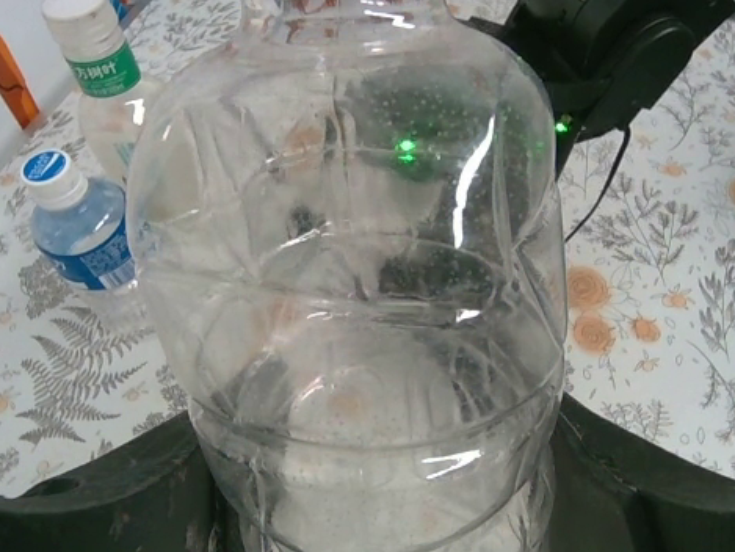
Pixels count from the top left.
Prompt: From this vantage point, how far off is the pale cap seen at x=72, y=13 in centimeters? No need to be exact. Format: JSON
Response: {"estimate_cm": 38}

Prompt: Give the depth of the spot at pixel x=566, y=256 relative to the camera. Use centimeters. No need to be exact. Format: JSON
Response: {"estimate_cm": 49}

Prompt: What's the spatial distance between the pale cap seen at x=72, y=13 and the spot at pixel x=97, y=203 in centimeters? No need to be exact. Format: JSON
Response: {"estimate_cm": 11}

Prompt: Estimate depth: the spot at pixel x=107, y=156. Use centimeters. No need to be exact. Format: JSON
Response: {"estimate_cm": 45}

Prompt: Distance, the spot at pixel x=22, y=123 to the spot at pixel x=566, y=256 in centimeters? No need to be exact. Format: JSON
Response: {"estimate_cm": 58}

